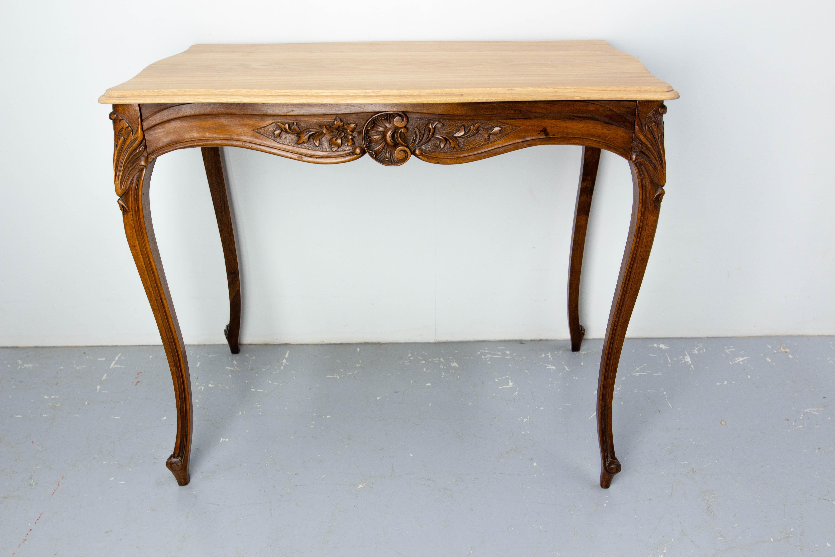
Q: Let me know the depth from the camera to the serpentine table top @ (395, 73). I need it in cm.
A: roughly 129.7cm
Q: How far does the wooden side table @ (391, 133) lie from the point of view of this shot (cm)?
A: roughly 123.5cm
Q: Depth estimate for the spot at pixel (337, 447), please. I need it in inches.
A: roughly 63.8in
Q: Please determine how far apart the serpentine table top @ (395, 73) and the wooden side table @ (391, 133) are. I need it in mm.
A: roughly 130mm
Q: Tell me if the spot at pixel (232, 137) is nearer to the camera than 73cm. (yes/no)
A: no
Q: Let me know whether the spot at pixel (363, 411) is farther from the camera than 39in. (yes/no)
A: yes
